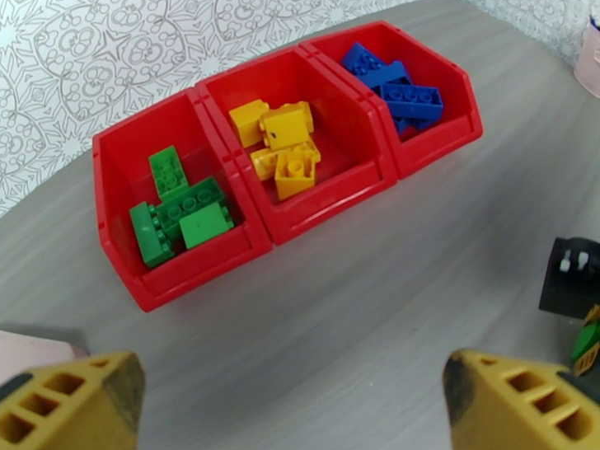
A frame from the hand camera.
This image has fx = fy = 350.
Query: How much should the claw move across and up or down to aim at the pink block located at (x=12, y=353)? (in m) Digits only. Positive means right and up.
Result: [-0.277, -0.150]
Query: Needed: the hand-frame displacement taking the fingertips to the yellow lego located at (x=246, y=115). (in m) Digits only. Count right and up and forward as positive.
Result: [-0.042, +0.011, +0.301]
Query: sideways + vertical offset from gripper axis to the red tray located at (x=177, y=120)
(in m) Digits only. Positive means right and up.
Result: [-0.112, +0.013]
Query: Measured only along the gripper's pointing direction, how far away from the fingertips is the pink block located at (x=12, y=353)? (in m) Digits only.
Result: 0.083
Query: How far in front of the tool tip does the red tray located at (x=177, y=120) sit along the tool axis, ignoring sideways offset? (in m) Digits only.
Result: 0.286
